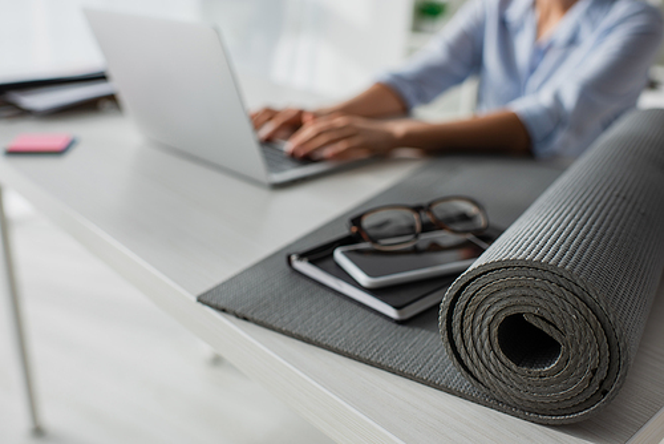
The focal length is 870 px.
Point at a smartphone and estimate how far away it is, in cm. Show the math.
Pixel: (408, 261)
Opposite edges: (336, 263), (484, 250)
Size in pixels = sqrt((484 - 336)^2 + (263 - 250)^2) = 149 px
Physical size ≈ 13.3 cm
Depth = focal length * physical size / size in pixels = 870 * 13.3 / 149 = 77.7 cm
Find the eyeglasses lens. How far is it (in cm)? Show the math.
Pixel: (460, 216)
Opposite edges: (430, 206), (486, 223)
Size in pixels = sqrt((486 - 430)^2 + (223 - 206)^2) = 59 px
Physical size ≈ 5.8 cm
Depth = focal length * physical size / size in pixels = 870 * 5.8 / 59 = 85.5 cm
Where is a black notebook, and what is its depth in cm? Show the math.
Pixel: (376, 297)
Opposite edges: (288, 262), (445, 291)
Size in pixels = sqrt((445 - 288)^2 + (291 - 262)^2) = 160 px
Physical size ≈ 13.8 cm
Depth = focal length * physical size / size in pixels = 870 * 13.8 / 160 = 75.0 cm
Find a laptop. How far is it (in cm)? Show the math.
Pixel: (189, 95)
Opposite edges: (88, 9), (295, 180)
Size in pixels = sqrt((295 - 88)^2 + (180 - 9)^2) = 268 px
Physical size ≈ 30.8 cm
Depth = focal length * physical size / size in pixels = 870 * 30.8 / 268 = 100.0 cm
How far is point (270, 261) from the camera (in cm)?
81.4
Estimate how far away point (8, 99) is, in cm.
124.4
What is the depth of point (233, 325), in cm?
72.8
